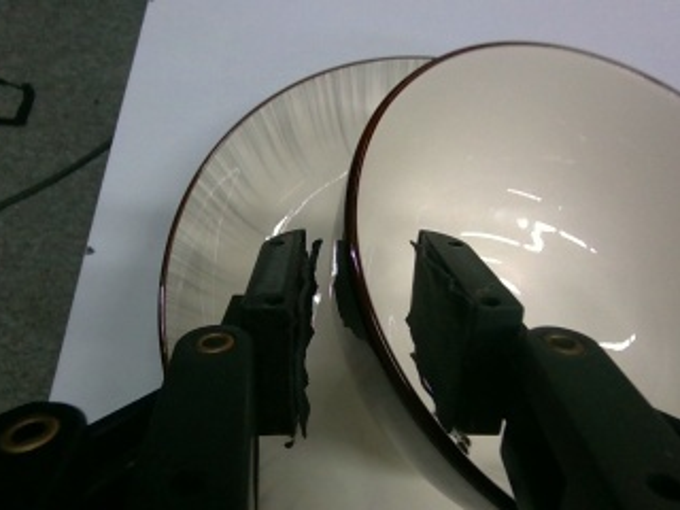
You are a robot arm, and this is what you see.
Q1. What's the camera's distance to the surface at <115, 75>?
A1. 38.7 in

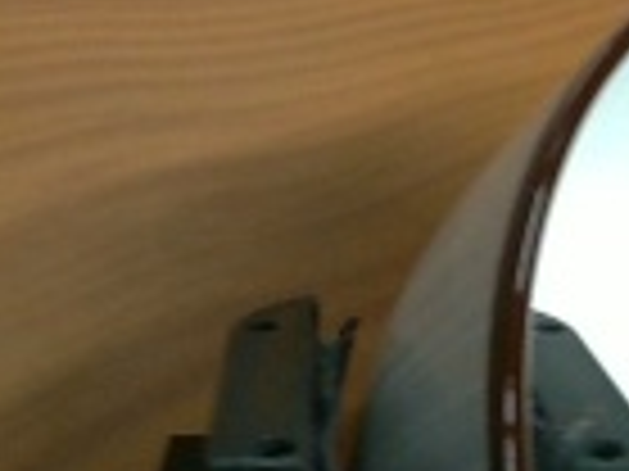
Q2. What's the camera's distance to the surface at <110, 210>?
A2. 5.1 in

